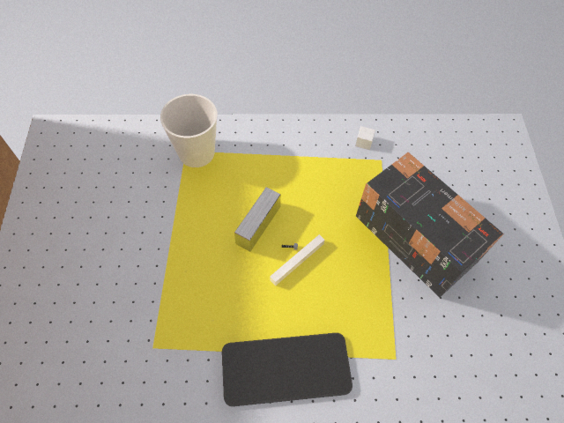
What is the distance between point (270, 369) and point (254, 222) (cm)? 19.8
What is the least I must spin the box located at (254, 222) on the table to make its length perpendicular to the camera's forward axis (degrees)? 60
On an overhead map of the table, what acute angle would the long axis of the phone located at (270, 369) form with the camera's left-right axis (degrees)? 6
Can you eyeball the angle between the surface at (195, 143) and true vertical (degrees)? 8
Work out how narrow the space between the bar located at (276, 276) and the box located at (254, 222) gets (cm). 5.1
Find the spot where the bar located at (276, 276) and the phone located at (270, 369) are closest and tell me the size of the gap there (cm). 7.5
